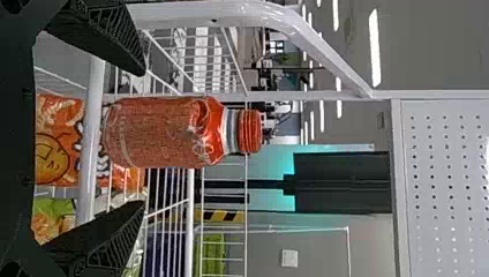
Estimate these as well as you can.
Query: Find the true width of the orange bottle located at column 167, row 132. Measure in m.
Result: I'd say 0.058 m.
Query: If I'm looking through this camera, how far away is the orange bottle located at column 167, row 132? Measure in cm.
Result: Roughly 19.8 cm.
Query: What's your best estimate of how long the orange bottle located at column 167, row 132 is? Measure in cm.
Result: Maybe 12.9 cm.
